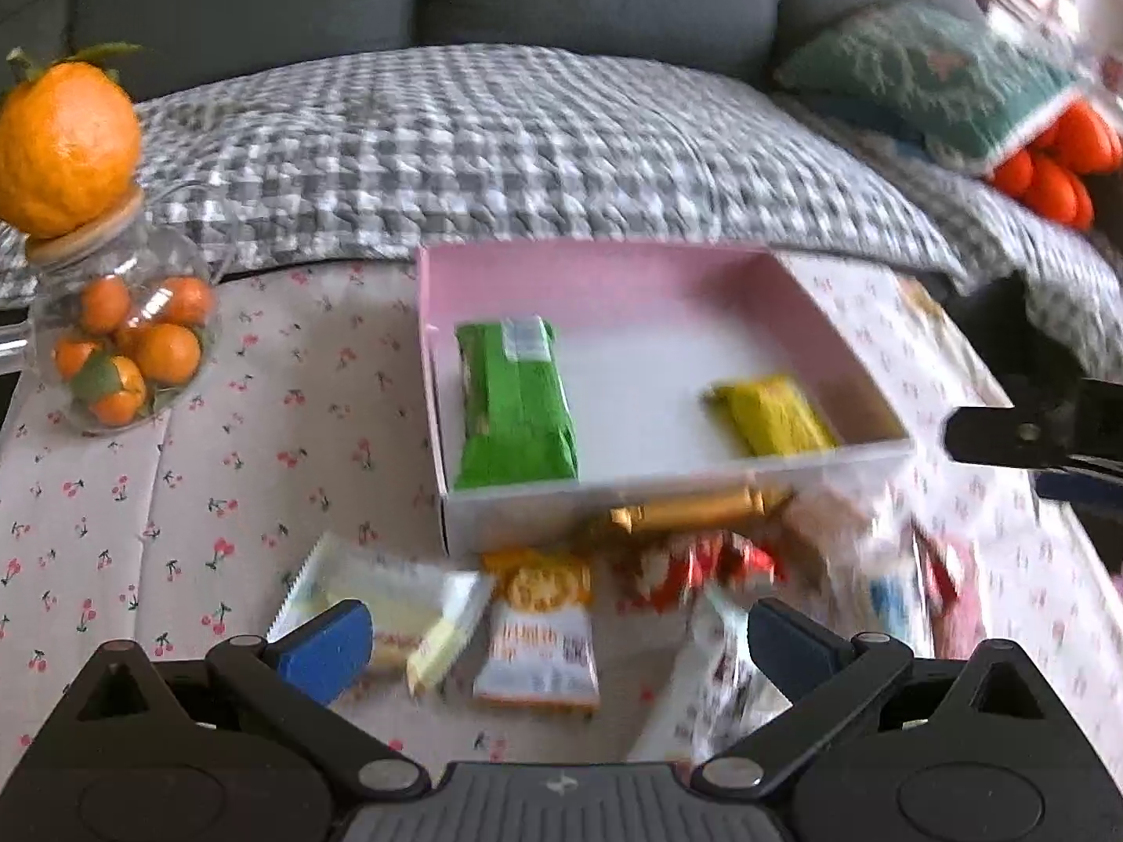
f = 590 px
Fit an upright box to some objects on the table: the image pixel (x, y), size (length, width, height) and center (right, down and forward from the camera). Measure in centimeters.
- clear plastic snack packet: [541, 650], [6.8, 4.7, 1.5], [-0.9, 8.6, 23.1] cm
- red candy wrapper: [669, 575], [6.3, 2.9, 3.8], [5.8, 7.0, 24.0] cm

